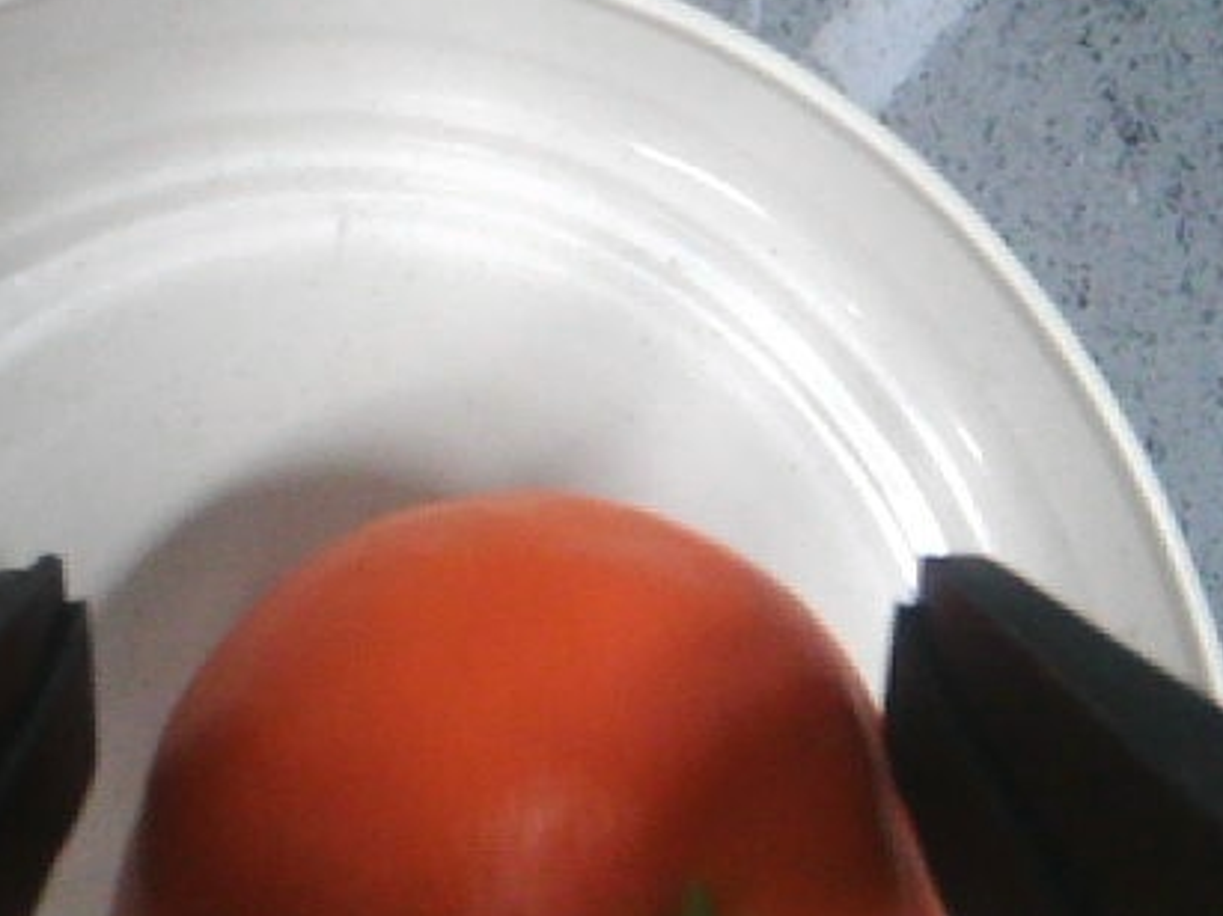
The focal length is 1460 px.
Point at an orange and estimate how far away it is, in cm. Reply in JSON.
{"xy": [537, 816], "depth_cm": 9.7}
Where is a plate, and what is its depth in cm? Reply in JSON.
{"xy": [343, 266], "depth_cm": 16.9}
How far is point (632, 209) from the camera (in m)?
0.18
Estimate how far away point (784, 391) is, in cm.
19.1
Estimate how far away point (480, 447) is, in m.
0.17
